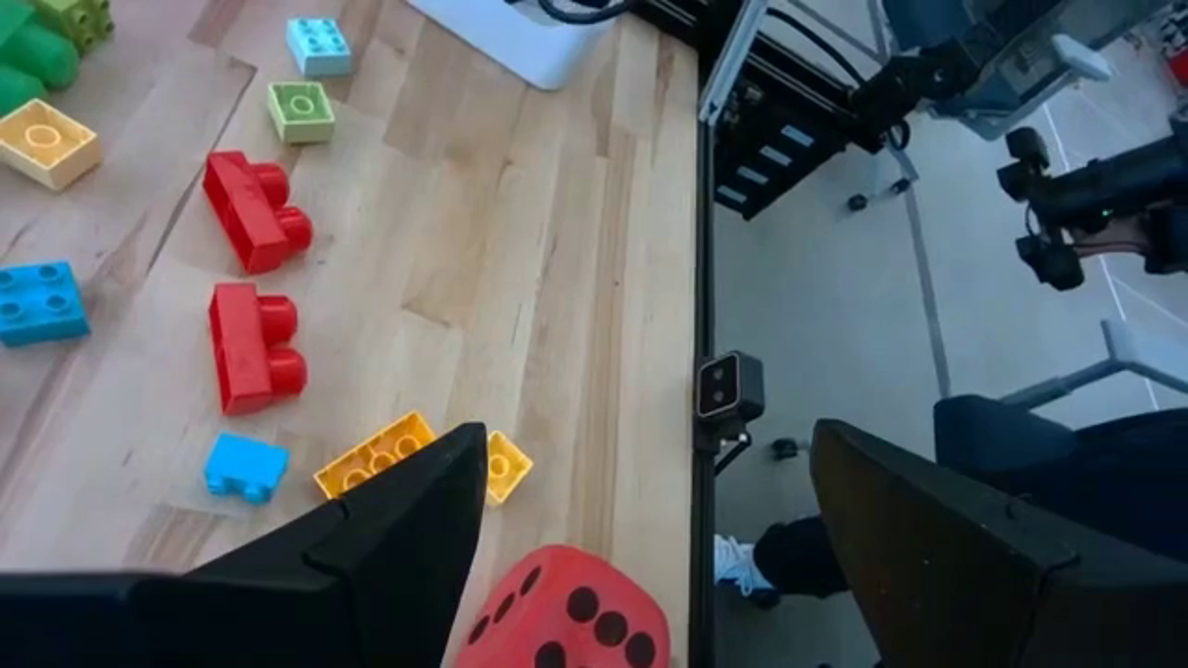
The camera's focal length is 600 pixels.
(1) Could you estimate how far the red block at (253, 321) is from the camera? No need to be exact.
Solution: 31 centimetres
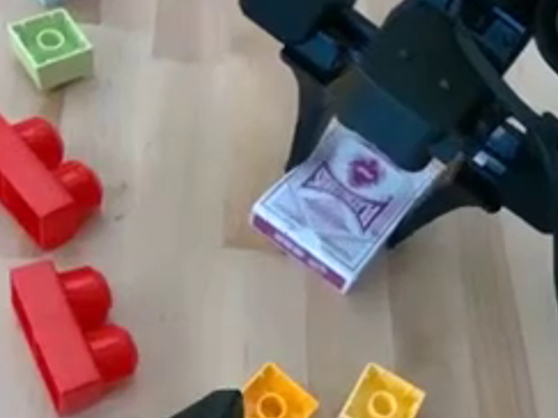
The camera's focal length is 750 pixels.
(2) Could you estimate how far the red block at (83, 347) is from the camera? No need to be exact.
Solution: 32 centimetres
